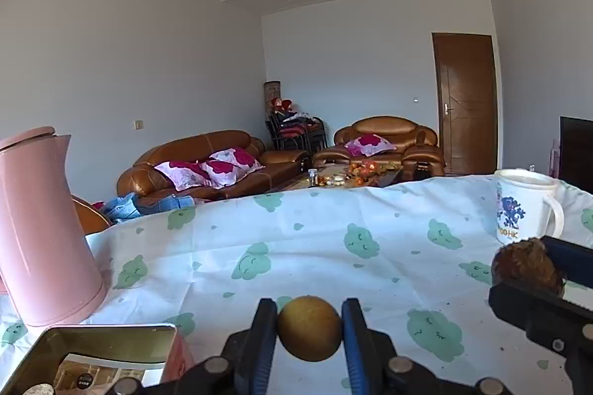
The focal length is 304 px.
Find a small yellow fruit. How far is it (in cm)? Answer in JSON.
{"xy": [310, 329], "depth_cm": 10.6}
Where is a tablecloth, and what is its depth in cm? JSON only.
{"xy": [367, 209], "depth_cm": 43.0}
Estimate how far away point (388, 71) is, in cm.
375.3
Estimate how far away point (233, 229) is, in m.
0.409
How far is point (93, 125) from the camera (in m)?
2.000
